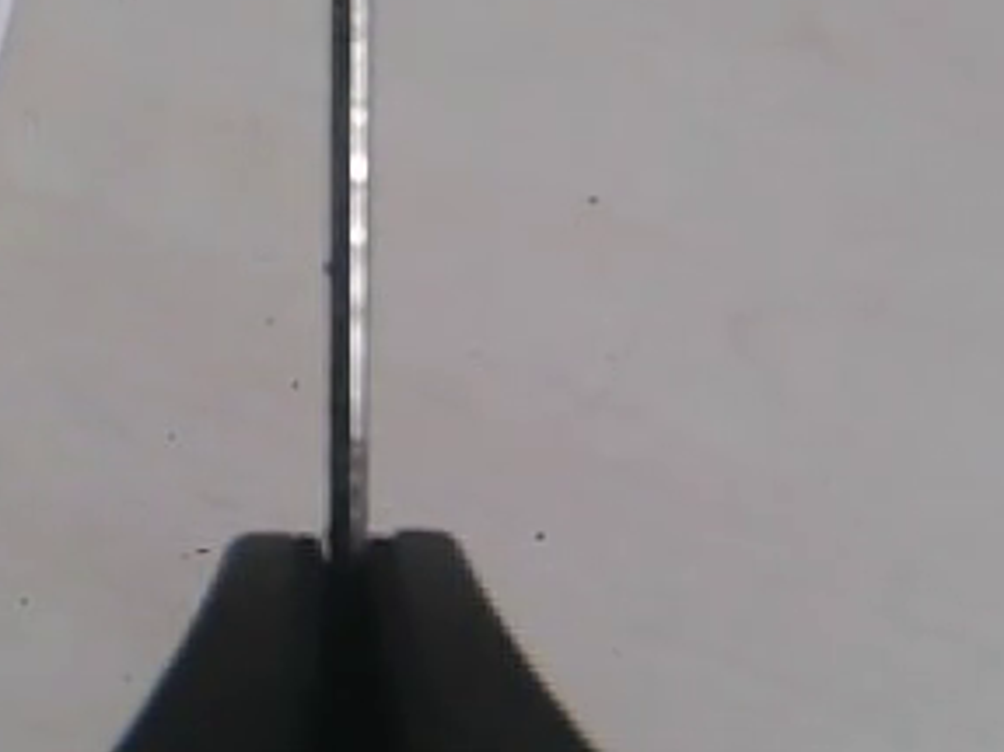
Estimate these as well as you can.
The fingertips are 5.1in off the table.
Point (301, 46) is 0.0in above the table.
